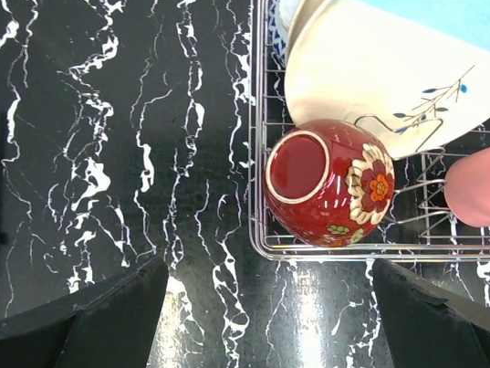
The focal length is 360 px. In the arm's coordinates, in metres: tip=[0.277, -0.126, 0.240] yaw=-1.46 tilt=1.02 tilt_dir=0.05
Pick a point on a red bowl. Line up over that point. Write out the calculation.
Red bowl: pixel (330, 172)
Spot straight below the gripper: (251, 269)
Gap right in the picture ~ 0.052 m
Gap up in the picture ~ 0.071 m
Picture right, in the arm's axes = (cos(yaw), sin(yaw)) = (cos(-1.46), sin(-1.46)) = (0.111, -0.994)
Picture up, in the arm's axes = (-sin(yaw), cos(yaw)) = (0.994, 0.111)
Move = gap right * picture right + gap up * picture up = 0.052 * (0.111, -0.994) + 0.071 * (0.994, 0.111) = (0.076, -0.044) m
New position = tip + move = (0.277, -0.126) + (0.076, -0.044) = (0.353, -0.170) m
Distance to move = sqrt(0.076**2 + (-0.044)**2) = 0.088 m
Lined up before the move (within 0.02 m)? 0.088 >= 0.02, so no
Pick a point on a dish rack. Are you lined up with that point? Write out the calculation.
Dish rack: pixel (419, 229)
Spot straight below the gripper: (251, 269)
Gap right in the picture ~ 0.187 m
Gap up in the picture ~ 0.046 m
Picture right, in the arm's axes = (cos(yaw), sin(yaw)) = (cos(-1.46), sin(-1.46)) = (0.111, -0.994)
Picture up, in the arm's axes = (-sin(yaw), cos(yaw)) = (0.994, 0.111)
Move = gap right * picture right + gap up * picture up = 0.187 * (0.111, -0.994) + 0.046 * (0.994, 0.111) = (0.066, -0.181) m
New position = tip + move = (0.277, -0.126) + (0.066, -0.181) = (0.343, -0.307) m
Distance to move = sqrt(0.066**2 + (-0.181)**2) = 0.193 m
Lined up (within 0.02 m)? 0.193 >= 0.02, so no
